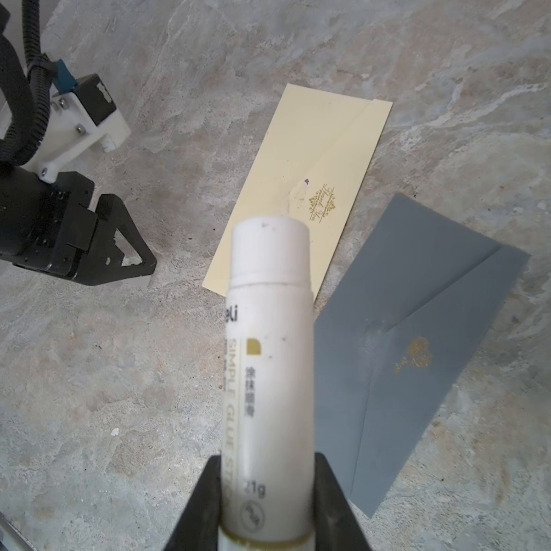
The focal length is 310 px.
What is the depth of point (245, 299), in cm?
8.3
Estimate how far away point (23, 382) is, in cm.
34.9
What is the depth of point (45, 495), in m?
0.311
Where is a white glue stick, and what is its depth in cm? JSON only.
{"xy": [266, 519], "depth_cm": 6.9}
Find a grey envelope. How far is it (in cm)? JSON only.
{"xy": [407, 316], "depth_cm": 24.9}
